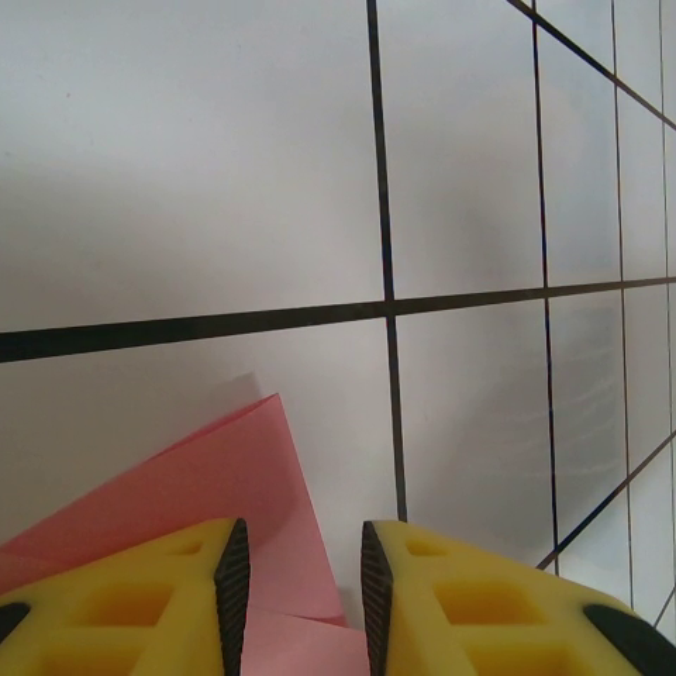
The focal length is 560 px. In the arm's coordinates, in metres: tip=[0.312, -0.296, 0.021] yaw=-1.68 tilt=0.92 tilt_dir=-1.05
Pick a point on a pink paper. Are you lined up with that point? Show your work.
Pink paper: at (237, 468)
Where the gripper would land, going straight down: (246, 525)
Gap right in the picture ≈ -0.002 m
Gap up in the picture ≈ 0.011 m
Picture right, in the arm's axes = (cos(yaw), sin(yaw)) = (cos(-1.68), sin(-1.68)) = (-0.109, -0.994)
Picture up, in the arm's axes = (-sin(yaw), cos(yaw)) = (0.994, -0.109)
Move = gap right · picture right + gap up · picture up = -0.002 · (-0.109, -0.994) + 0.011 · (0.994, -0.109) = (0.011, 0.001) m
New position = tip + move = (0.312, -0.296) + (0.011, 0.001) = (0.323, -0.295) m
Length of the move = √(0.011² + 0.001²) = 0.011 m
Lined up (within 0.02 m)? 0.011 < 0.02, so yes
